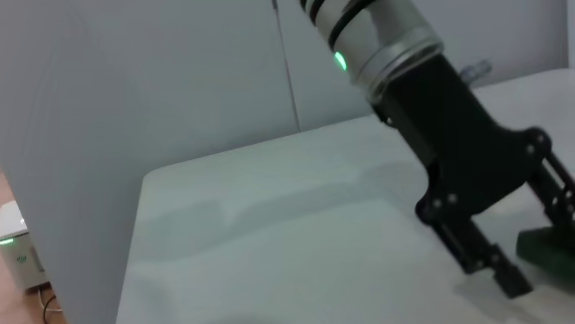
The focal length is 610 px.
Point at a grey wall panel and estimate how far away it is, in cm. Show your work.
Location: (113, 115)
Opposite edges: (21, 208), (290, 93)
Size in pixels = √((290 - 21)² + (208 - 93)²) = 293 px
Physical size ≈ 35.9 cm
Depth = focal length × physical size / size in pixels = 610 × 35.9 / 293 = 74.7 cm
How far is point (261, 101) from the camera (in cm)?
74.2
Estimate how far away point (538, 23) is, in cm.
78.6
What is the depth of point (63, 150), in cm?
72.7
